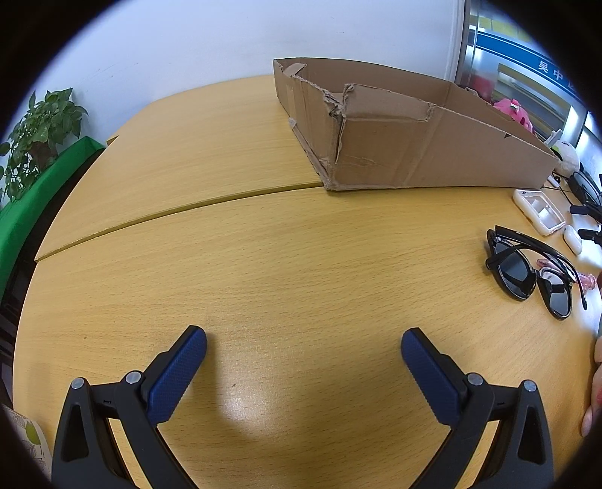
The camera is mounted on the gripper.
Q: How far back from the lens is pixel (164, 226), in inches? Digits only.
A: 6.5
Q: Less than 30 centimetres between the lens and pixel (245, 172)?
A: yes
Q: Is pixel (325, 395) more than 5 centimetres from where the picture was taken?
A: yes
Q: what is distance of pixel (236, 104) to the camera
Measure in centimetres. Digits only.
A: 36.0
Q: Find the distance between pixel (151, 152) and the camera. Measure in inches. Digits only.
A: 10.0
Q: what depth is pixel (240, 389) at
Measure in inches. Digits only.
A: 4.0
